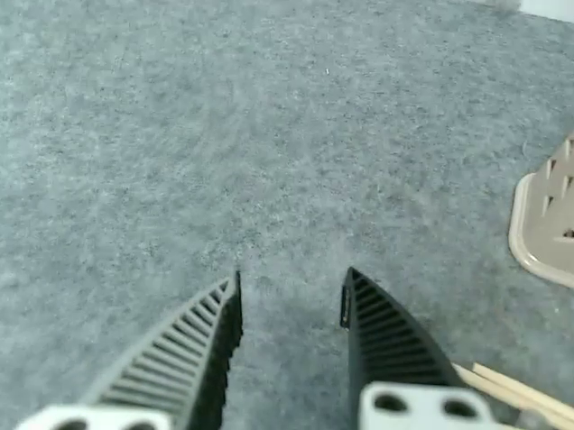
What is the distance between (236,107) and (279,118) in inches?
1.16

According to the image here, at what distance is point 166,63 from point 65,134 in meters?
0.087

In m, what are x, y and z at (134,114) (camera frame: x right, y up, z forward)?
(-0.098, 0.064, 0.262)

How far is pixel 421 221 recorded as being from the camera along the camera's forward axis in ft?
0.768

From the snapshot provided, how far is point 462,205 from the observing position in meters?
0.242

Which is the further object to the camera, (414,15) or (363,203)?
(414,15)

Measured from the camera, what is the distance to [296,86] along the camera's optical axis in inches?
11.23

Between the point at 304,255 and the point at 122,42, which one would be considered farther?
the point at 122,42

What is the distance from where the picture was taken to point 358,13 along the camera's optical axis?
0.338 meters

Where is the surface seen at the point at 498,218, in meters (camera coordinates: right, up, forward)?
(0.123, -0.002, 0.238)

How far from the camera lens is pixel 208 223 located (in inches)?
8.77

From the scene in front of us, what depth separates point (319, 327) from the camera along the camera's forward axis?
0.645ft

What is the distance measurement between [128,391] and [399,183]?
20.2cm

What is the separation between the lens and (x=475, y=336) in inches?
7.88

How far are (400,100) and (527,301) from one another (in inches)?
5.99

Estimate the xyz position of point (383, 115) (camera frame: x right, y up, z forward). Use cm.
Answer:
(6.5, 6.7, 27.6)

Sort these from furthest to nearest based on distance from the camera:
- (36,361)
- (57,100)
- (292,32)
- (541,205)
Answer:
1. (292,32)
2. (57,100)
3. (541,205)
4. (36,361)

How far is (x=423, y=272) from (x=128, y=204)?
0.541 feet

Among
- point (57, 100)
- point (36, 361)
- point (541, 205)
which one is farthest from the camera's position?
point (57, 100)

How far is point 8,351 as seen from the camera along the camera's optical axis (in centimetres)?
18.2

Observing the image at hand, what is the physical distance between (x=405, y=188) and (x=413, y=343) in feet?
0.537

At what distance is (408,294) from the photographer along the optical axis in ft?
0.687

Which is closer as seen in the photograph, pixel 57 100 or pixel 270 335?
pixel 270 335
